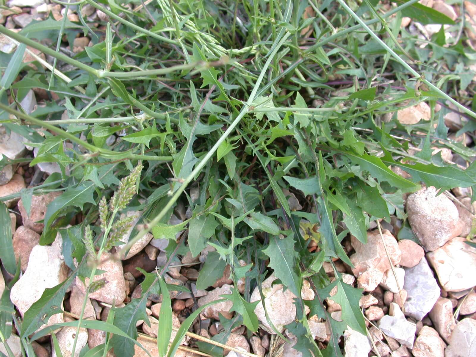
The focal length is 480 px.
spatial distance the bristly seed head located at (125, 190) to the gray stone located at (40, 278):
5 inches.
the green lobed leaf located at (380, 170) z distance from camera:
10 inches.
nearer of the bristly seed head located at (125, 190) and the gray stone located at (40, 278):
The bristly seed head.
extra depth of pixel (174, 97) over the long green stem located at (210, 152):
3 inches.
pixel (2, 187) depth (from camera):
12 inches.
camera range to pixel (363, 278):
11 inches.
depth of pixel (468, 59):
14 inches.
